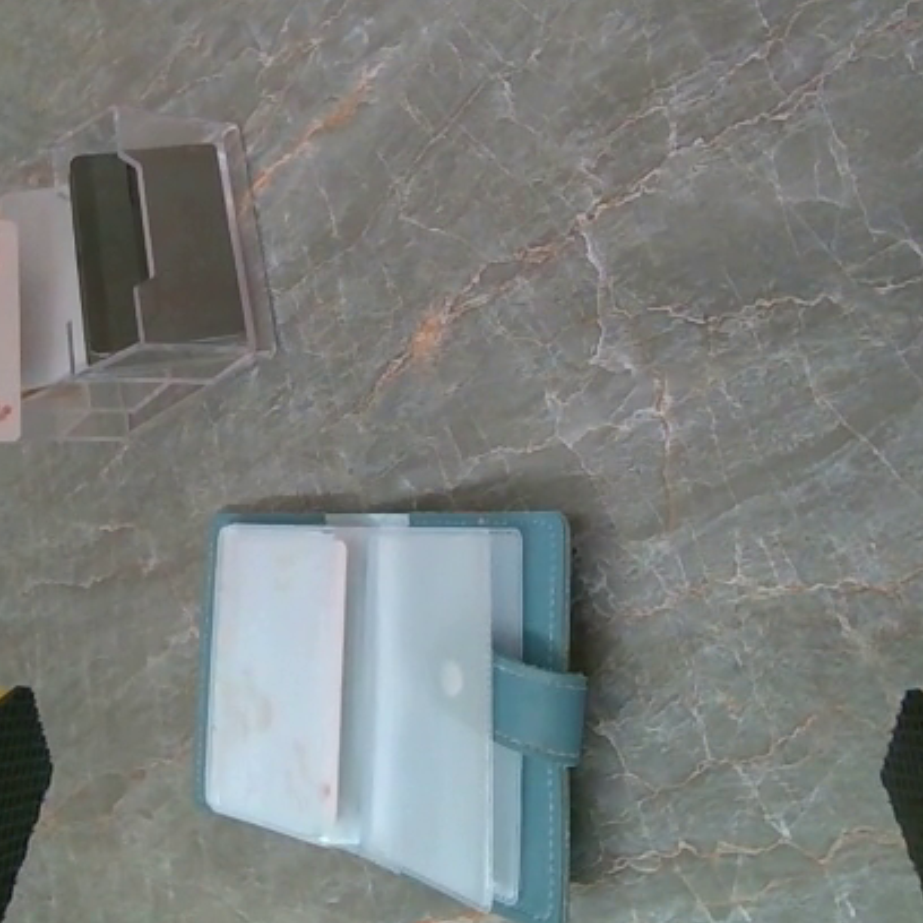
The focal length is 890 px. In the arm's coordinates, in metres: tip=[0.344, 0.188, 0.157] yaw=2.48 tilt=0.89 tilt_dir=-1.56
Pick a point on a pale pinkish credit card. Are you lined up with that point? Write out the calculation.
Pale pinkish credit card: at (283, 677)
Going straight down, the gripper lands at: (832, 648)
Error right in the image ≈ -0.164 m
Error up in the image ≈ -0.015 m
Image right, in the arm's axes = (cos(yaw), sin(yaw)) = (cos(2.48), sin(2.48)) = (-0.789, 0.614)
Image up, in the arm's axes = (-sin(yaw), cos(yaw)) = (-0.614, -0.789)
Move = error right × image right + error up × image up = -0.164 × (-0.789, 0.614) + (-0.015) × (-0.614, -0.789) = (0.139, -0.089) m
Goal = tip + move = (0.344, 0.188) + (0.139, -0.089) = (0.483, 0.099) m
Distance to move = √(0.139² + (-0.089)²) = 0.165 m
Lined up (within 0.02 m)? 0.165 ≥ 0.02, so no
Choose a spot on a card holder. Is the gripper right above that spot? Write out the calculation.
Card holder: at (385, 734)
Going straight down, the gripper lands at: (832, 648)
Error right in the image ≈ -0.123 m
Error up in the image ≈ -0.029 m
Image right, in the arm's axes = (cos(yaw), sin(yaw)) = (cos(2.48), sin(2.48)) = (-0.789, 0.614)
Image up, in the arm's axes = (-sin(yaw), cos(yaw)) = (-0.614, -0.789)
Move = error right × image right + error up × image up = -0.123 × (-0.789, 0.614) + (-0.029) × (-0.614, -0.789) = (0.115, -0.053) m
Goal = tip + move = (0.344, 0.188) + (0.115, -0.053) = (0.459, 0.135) m
Distance to move = √(0.115² + (-0.053)²) = 0.127 m
Lined up (within 0.02 m)? 0.127 ≥ 0.02, so no
